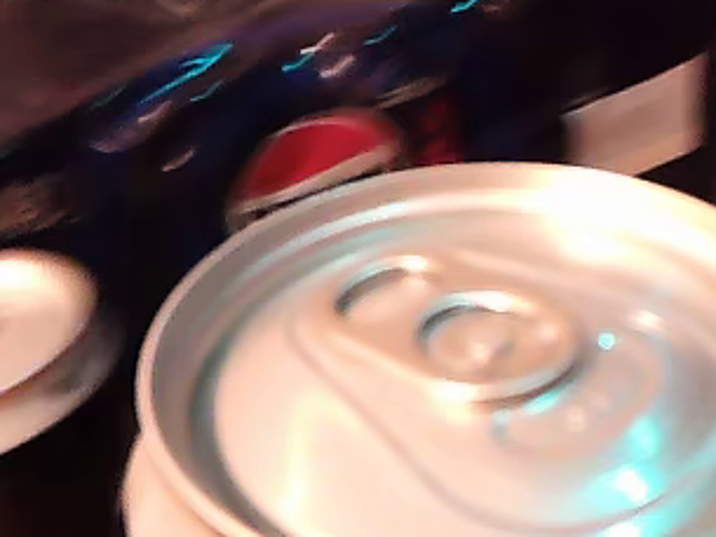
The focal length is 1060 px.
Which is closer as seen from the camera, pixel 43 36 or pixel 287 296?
pixel 287 296

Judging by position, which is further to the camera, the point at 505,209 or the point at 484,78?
the point at 484,78

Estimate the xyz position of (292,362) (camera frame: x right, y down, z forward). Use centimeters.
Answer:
(-0.6, 0.8, 9.2)

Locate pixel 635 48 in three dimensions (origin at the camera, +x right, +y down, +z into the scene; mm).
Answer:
(99, -79, 380)

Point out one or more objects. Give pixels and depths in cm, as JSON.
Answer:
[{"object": "black shrink-wrapped Pepsi multipack", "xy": [235, 36], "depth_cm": 33.2}]

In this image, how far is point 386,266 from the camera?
10.2cm

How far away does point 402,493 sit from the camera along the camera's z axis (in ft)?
0.251

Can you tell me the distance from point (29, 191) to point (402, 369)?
224 millimetres

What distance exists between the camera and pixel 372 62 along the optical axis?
333 millimetres

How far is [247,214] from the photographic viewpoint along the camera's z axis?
32.5 cm

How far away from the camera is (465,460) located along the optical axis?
0.080 m

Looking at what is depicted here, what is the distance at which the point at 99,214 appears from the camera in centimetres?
30.2

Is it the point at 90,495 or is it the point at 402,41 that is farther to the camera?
the point at 402,41

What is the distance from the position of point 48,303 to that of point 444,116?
16.1cm

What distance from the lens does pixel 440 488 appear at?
0.254ft

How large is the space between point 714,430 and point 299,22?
278 mm

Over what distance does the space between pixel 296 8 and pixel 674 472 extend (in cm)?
29.4

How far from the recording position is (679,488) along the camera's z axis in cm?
7.5
